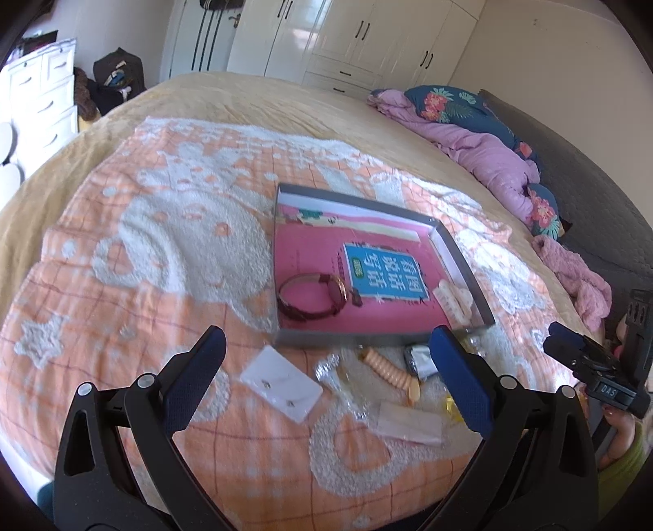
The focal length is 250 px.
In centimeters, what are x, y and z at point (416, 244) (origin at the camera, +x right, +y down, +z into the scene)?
(15.7, -2.9, 41.9)

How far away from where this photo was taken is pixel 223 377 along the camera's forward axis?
0.591ft

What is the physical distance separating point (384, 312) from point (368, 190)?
29.0 cm

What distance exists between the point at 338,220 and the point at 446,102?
121.2cm

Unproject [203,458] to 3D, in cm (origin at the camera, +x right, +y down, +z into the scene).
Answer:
(-9.3, 15.0, 12.9)

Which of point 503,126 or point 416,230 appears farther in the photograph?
point 503,126

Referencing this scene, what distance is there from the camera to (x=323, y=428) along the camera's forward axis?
180 millimetres

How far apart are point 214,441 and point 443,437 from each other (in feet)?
0.72

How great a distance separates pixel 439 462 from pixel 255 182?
1.504ft

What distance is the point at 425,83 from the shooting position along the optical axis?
2176 mm

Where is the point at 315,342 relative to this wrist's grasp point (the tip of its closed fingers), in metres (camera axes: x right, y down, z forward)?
(-0.010, 0.038, 0.087)

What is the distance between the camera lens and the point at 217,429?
150 mm

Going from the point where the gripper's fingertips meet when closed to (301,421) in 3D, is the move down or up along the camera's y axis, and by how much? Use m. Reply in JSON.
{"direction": "down", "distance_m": 0.099}

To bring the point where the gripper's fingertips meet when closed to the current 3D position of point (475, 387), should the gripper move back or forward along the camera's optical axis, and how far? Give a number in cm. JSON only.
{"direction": "back", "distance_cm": 6.6}

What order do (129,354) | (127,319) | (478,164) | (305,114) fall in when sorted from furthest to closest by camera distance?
(478,164) > (305,114) > (127,319) > (129,354)

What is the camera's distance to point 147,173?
0.31 meters

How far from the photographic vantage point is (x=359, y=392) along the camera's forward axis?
0.21m

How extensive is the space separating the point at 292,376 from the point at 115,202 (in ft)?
1.07

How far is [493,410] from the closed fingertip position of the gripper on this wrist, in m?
0.09

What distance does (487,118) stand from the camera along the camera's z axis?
1.03 meters

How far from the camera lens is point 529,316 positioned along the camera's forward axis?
15.51 inches

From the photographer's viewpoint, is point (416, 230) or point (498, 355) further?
point (416, 230)

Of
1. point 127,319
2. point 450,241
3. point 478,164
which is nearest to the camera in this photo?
point 127,319

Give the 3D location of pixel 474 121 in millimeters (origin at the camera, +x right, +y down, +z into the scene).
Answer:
(789, -741, 1021)

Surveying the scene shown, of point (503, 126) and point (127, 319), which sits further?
point (503, 126)

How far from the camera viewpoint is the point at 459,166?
3.579 ft

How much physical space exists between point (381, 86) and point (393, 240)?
2.62 m
